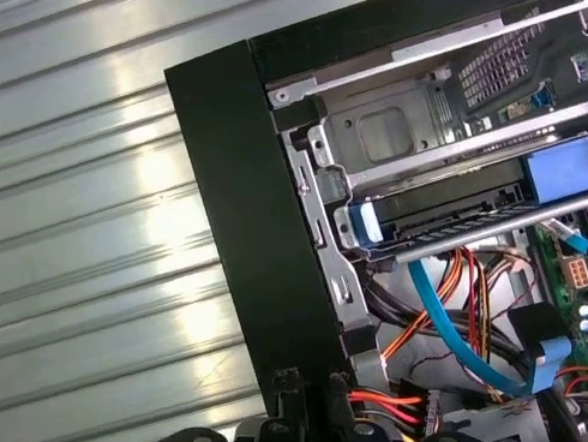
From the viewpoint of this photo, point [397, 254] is 21.0 centimetres away.
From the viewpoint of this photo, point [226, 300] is 36.2 centimetres away.
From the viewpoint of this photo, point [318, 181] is 20.3 centimetres away.
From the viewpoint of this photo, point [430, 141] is 35.1 centimetres away.
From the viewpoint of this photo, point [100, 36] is 35.8 centimetres away.
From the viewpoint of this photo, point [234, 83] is 18.2 centimetres away.
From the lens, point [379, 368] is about 19.0 centimetres away.
